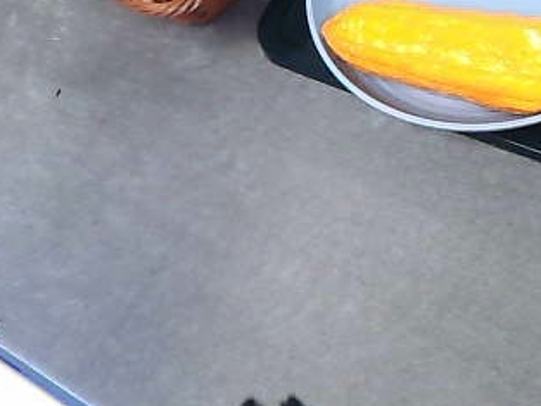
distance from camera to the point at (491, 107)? roughly 16.3 in
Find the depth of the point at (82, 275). roughly 17.9 in
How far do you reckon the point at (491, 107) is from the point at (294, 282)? roughly 5.5 in
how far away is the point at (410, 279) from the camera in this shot roughly 15.7 in
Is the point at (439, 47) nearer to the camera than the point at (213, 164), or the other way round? the point at (439, 47)
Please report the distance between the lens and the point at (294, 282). roughly 16.3 in
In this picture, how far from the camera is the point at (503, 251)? roughly 15.4 in
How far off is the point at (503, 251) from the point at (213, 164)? roughly 6.8 in
